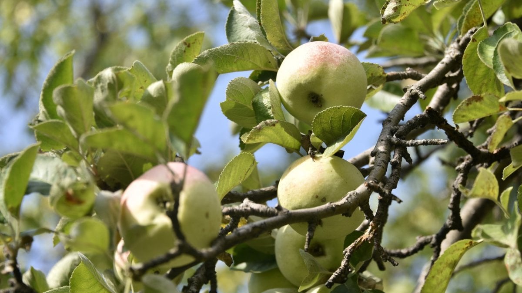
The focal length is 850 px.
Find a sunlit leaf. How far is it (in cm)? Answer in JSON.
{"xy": [188, 100], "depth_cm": 49.3}
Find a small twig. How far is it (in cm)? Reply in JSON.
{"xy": [417, 142], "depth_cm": 64.2}
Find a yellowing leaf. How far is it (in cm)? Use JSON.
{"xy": [477, 108], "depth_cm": 66.9}
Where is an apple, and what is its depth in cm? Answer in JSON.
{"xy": [154, 218], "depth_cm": 53.0}
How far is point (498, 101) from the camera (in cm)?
65.9
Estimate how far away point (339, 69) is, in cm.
70.0
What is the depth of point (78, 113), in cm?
57.0
